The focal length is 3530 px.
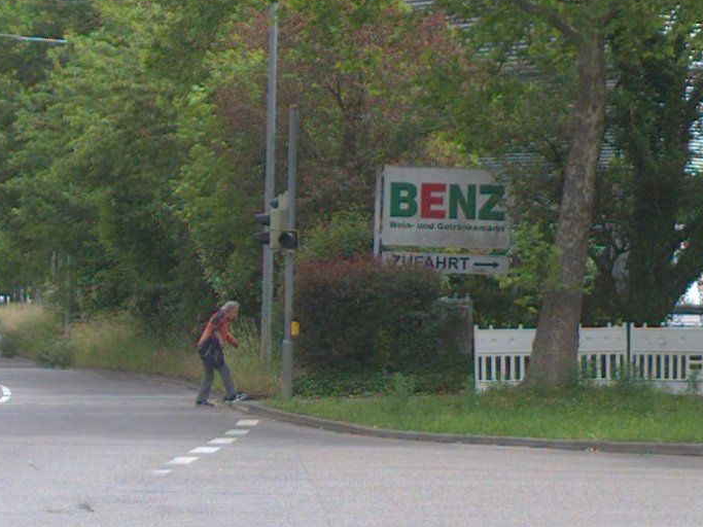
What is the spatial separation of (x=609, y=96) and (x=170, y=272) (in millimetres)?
33480

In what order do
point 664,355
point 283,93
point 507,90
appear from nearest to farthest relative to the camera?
point 664,355 < point 507,90 < point 283,93

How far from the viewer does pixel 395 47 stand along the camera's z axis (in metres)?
58.2

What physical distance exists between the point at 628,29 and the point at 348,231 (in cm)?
1185

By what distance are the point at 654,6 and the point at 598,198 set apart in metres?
3.01

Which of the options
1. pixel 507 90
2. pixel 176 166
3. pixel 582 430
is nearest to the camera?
pixel 582 430

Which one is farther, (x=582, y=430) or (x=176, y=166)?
(x=176, y=166)

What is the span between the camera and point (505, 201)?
55.3 meters

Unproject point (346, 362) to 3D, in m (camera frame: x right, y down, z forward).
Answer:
(-0.07, 1.50, 53.52)

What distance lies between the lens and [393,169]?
2350 inches

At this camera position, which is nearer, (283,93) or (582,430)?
(582,430)

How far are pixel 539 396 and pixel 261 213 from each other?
1350 cm

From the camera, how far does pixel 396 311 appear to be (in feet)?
176

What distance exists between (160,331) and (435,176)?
71.9 feet

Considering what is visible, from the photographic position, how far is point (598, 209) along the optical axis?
153 feet

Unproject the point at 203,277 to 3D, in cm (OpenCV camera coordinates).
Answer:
(-316, 30, 7518)

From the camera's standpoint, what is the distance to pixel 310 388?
4889cm

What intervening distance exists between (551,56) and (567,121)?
17.3ft

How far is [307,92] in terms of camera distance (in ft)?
189

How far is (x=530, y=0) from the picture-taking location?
168 ft

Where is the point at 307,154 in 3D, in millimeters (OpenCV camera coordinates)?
(-732, -1799, 58942)

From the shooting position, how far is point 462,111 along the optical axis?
52.7 meters
